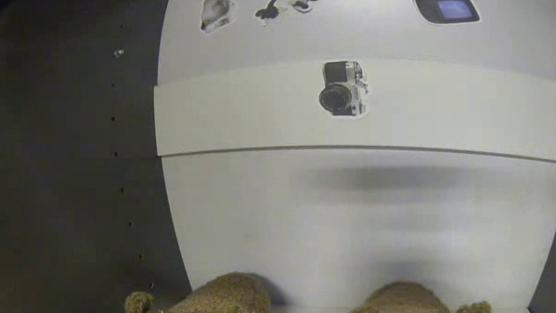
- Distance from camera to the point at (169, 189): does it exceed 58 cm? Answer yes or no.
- No
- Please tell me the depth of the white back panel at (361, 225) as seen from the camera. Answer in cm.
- Depth: 21.2 cm.
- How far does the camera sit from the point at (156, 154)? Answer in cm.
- Its depth is about 25.6 cm.
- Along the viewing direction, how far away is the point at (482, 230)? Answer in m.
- About 0.181 m.
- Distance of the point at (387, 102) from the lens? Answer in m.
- Roughly 0.197 m.
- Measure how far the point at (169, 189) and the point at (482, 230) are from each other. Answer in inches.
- Around 10.3 in, point to point.
